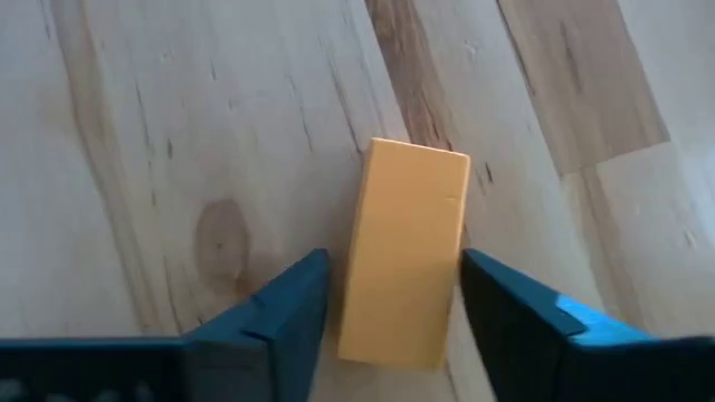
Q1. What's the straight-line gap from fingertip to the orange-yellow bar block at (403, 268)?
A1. 0.4 in

